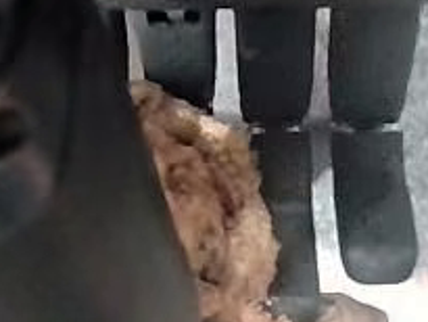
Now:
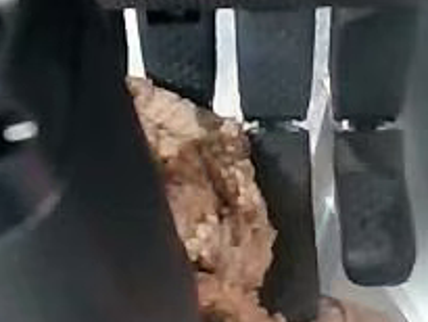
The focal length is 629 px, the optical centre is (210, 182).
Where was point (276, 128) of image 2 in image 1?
moved
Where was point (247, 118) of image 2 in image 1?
moved
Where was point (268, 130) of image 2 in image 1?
moved
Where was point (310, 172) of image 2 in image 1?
moved
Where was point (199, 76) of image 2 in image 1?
moved
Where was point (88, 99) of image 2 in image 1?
on the gripper
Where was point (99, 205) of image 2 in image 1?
on the gripper
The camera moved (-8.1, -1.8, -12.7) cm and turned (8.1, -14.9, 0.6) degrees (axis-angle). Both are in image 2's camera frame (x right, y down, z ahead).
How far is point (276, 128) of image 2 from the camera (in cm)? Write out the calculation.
Match in image 1: it moved, so can't triangulate
Depth ≈ 14.3 cm
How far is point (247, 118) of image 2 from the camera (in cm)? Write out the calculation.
Match in image 1: it moved, so can't triangulate
Depth ≈ 14.5 cm
